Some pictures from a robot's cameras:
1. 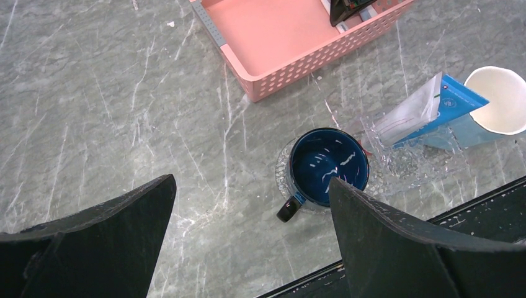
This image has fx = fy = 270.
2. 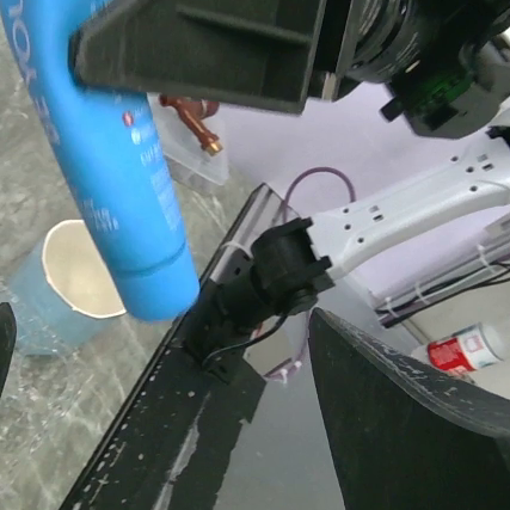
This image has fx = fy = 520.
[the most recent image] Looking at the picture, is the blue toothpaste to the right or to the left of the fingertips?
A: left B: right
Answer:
A
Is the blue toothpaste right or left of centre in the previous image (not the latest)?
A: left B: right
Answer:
B
